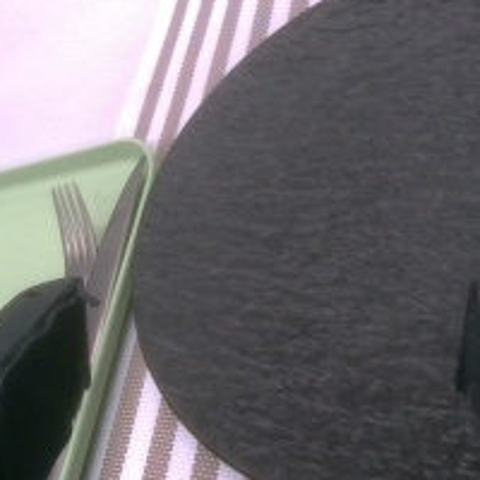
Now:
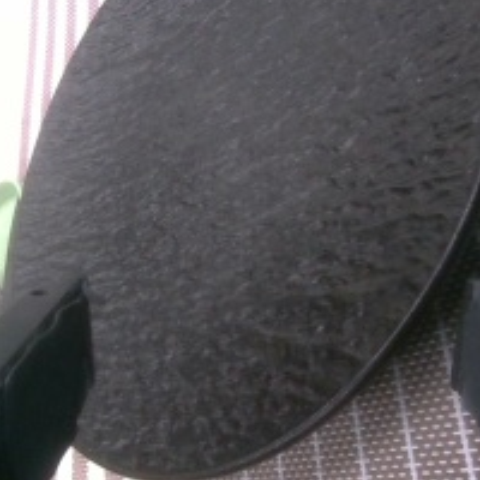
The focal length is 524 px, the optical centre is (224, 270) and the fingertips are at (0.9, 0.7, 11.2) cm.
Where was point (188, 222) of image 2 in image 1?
[364, 252]
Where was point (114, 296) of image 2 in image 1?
[256, 297]
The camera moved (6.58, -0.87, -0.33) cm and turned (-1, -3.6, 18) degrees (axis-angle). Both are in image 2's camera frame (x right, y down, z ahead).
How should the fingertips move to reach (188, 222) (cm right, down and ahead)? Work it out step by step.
Match in image 1: (364, 252)
Lens distortion: small
Without the rotation = (364, 252) rotated by (1, 3.6, -18) degrees = (385, 194)
Disparity in x = 385 − 188 = 197 px
Pixels from centre = 385 − 224 = 161 px
Depth = (focal length × move right − pixels from centre × move ahead) ÷ disparity = (524 × 6.58 − 161 × (-0.33)) ÷ 197 = (3447.92 − (-53.13)) ÷ 197 = 3501.05 ÷ 197 = 17.8 cm
Right of the camera = (x − centre x) × depth ÷ focal length = (188 − 224) × 17.8 ÷ 524 = -1.2 cm
Down from the camera = (y − centre y) × depth ÷ focal length = (222 − 270) × 17.8 ÷ 524 = -1.6 cm
From the fingertips = (right, down, depth) − fingertips = (-1.2, -1.6, 17.8) − (0.9, 0.7, 11.2) = (-2.1, -2.3, 6.6) cm
Would closing now pinch that exact spot? no
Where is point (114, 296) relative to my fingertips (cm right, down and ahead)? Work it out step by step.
Match in image 1: (256, 297)
Lens distortion: small
Without the rotation = (256, 297) rotated by (1, 3.6, -18) degrees = (294, 272)
Disparity in x = 294 − 114 = 180 px
Pixels from centre = 294 − 224 = 70 px
Depth = (focal length × move right − pixels from centre × move ahead) ÷ disparity = (524 × 6.58 − 70 × (-0.33)) ÷ 180 = (3447.92 − (-23.1)) ÷ 180 = 3471.02 ÷ 180 = 19.3 cm
Right of the camera = (x − centre x) × depth ÷ focal length = (114 − 224) × 19.3 ÷ 524 = -4.1 cm
Down from the camera = (y − centre y) × depth ÷ focal length = (296 − 270) × 19.3 ÷ 524 = 1.0 cm
From the fingertips = (right, down, depth) − fingertips = (-4.1, 1.0, 19.3) − (0.9, 0.7, 11.2) = (-5.0, 0.3, 8.1) cm
Would closing now pinch that exact spot? no
